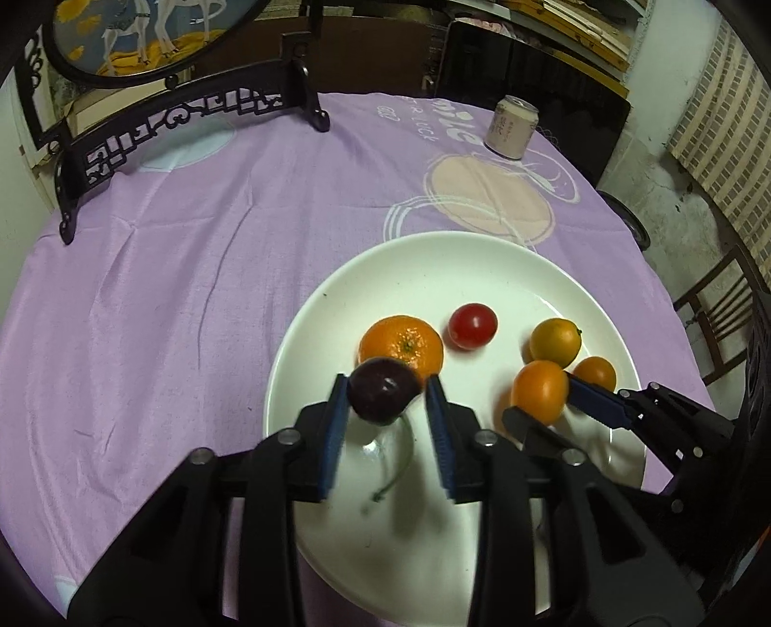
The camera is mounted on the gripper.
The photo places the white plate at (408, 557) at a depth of 114 millimetres.
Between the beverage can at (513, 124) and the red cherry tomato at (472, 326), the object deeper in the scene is the beverage can.
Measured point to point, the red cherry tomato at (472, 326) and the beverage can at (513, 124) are 336 millimetres apart.
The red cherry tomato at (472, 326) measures 30 millimetres across.
